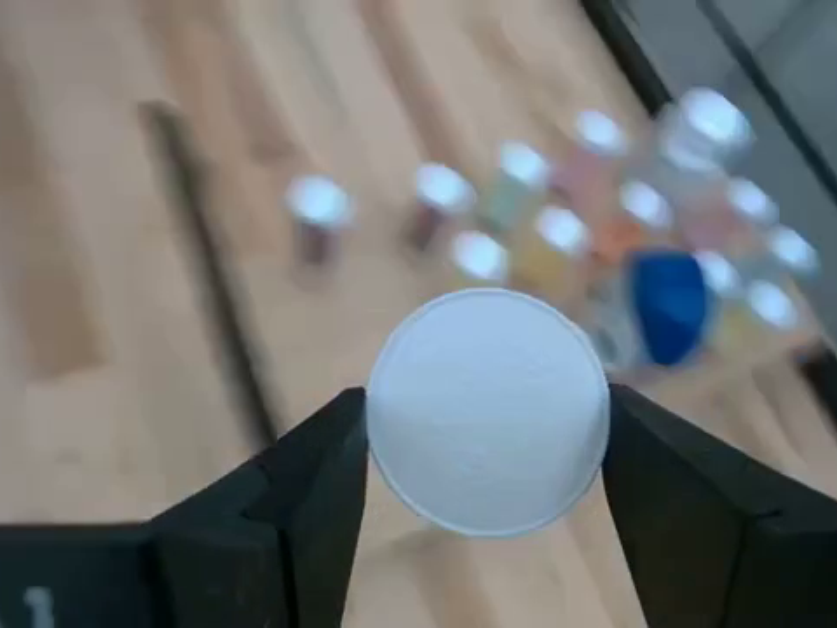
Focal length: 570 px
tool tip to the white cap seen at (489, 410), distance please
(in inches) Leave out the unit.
0.4

